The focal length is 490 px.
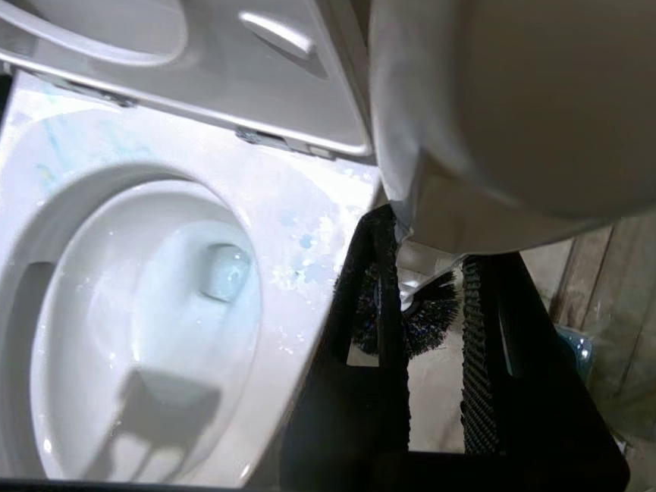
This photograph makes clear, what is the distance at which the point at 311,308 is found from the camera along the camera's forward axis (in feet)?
1.473

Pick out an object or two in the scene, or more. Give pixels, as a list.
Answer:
- bristles (424, 318)

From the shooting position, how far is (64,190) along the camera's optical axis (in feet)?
1.727

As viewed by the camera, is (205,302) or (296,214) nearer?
(296,214)

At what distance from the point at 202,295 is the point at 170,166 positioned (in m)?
0.231

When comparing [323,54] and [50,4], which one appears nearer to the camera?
[323,54]

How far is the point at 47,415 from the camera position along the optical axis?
0.575m

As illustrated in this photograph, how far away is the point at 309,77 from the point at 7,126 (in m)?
0.385

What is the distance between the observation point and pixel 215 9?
0.283m

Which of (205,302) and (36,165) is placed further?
(205,302)

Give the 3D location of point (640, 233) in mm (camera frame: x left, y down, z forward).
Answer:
(-492, -21, 723)

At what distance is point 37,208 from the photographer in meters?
0.525

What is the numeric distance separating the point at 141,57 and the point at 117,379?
417 millimetres

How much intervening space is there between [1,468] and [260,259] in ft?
1.116

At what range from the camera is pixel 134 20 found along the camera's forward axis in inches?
14.38

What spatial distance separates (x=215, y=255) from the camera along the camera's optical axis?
26.87 inches

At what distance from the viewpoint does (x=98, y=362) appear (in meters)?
0.626

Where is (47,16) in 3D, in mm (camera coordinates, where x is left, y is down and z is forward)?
(214, -176, 396)
